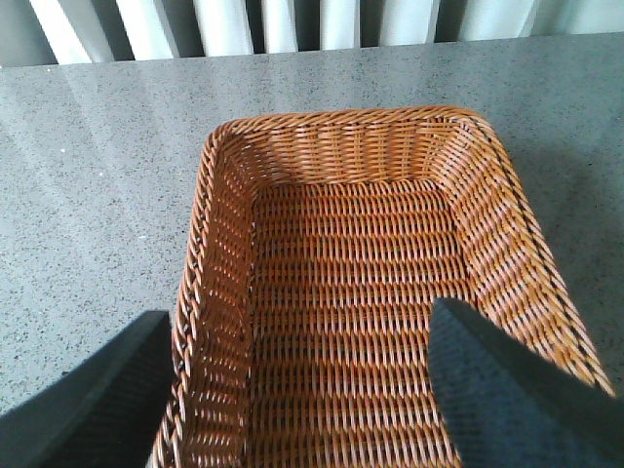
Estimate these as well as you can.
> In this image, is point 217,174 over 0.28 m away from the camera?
Yes.
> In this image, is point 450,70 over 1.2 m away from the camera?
No.
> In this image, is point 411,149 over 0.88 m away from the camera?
No.
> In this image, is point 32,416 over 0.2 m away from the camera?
No.
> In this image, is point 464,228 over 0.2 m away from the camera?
Yes.
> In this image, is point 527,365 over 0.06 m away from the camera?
Yes.
